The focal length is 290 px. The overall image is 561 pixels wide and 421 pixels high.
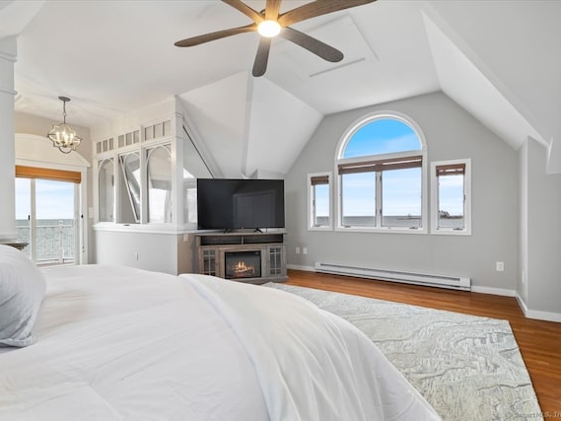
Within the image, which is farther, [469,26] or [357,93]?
[357,93]

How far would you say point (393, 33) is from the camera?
2.90 m

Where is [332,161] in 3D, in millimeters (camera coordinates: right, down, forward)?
(936, -884, 5180)

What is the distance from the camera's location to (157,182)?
15.9 feet

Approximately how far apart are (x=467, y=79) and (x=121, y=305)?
3683mm

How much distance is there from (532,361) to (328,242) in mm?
3267

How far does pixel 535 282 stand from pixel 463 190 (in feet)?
4.82

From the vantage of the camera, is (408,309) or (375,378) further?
(408,309)

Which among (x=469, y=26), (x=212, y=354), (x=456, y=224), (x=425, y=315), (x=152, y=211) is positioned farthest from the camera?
(x=152, y=211)

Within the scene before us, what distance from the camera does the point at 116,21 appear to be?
2.67m

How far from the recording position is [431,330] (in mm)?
2649

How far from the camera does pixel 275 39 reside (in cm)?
301

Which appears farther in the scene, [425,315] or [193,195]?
[193,195]

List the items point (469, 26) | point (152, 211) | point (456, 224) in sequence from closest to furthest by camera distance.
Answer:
point (469, 26) → point (456, 224) → point (152, 211)

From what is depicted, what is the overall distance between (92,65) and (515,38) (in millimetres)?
4285

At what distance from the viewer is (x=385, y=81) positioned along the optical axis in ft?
12.7

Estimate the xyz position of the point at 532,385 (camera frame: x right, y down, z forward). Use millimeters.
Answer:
(1625, 1124, 1872)

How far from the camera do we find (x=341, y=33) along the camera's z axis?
9.50ft

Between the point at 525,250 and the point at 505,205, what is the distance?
826 mm

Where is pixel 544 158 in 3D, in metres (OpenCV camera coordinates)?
(2.74, -0.54, 3.01)

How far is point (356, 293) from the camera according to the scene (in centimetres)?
391

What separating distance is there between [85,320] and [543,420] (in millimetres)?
2289

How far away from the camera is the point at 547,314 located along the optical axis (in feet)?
9.76
